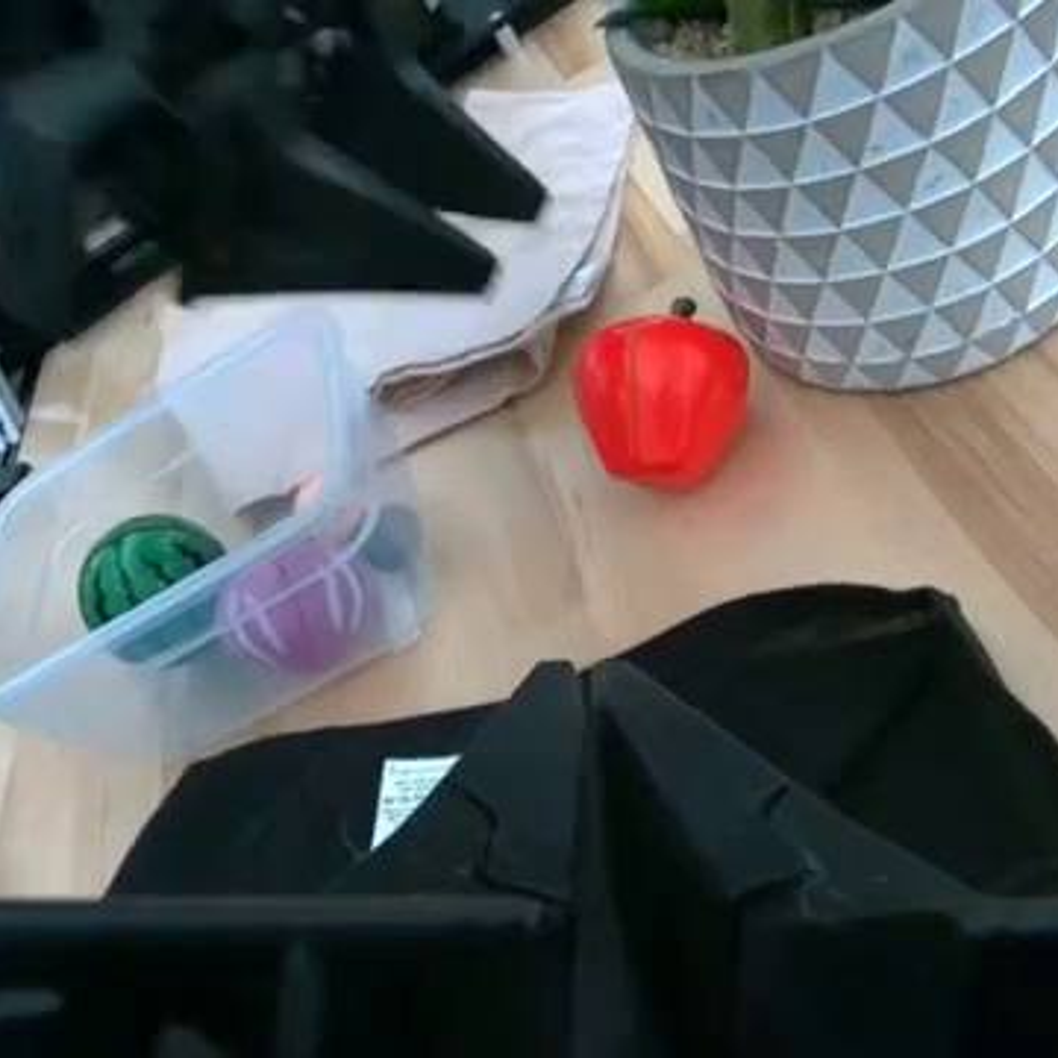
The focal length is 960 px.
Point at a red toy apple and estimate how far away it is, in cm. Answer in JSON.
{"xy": [665, 365], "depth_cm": 30.2}
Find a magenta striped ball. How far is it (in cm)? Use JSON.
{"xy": [298, 592], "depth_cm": 30.4}
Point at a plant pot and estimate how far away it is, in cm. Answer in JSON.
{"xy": [894, 151], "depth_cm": 24.3}
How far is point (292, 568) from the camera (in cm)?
29.6
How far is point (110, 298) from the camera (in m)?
0.71
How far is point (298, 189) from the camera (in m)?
0.23
